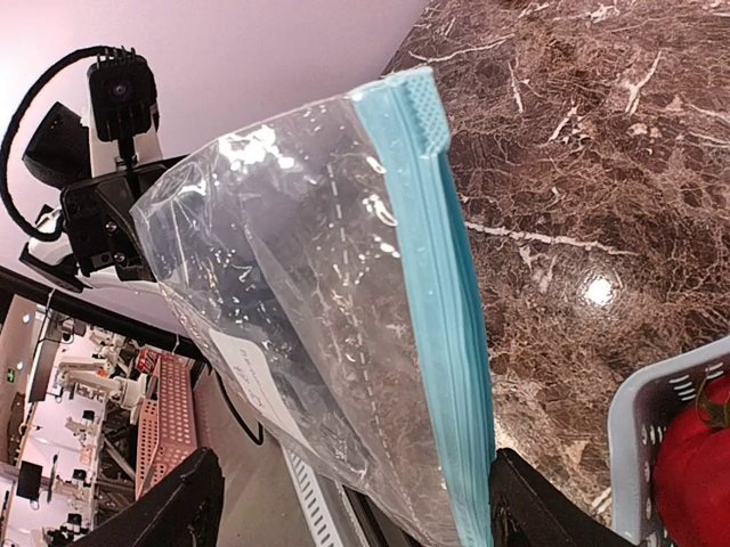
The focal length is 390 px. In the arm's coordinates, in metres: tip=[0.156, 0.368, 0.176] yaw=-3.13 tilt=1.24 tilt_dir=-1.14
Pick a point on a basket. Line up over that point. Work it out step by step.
Basket: pixel (659, 390)
Going straight down, the gripper lands at: (578, 468)
Gap right in the image ≈ 0.065 m
Gap up in the image ≈ 0.017 m
Image right, in the arm's axes = (cos(yaw), sin(yaw)) = (cos(-3.13), sin(-3.13)) = (-1.000, -0.012)
Image up, in the arm's axes = (-sin(yaw), cos(yaw)) = (0.012, -1.000)
Move = gap right · image right + gap up · image up = 0.065 · (-1.000, -0.012) + 0.017 · (0.012, -1.000) = (-0.065, -0.018) m
New position = tip + move = (0.156, 0.368) + (-0.065, -0.018) = (0.091, 0.350) m
Distance to move = √((-0.065)² + (-0.018)²) = 0.067 m
Already lined up (within 0.02 m)? 0.067 ≥ 0.02, so no
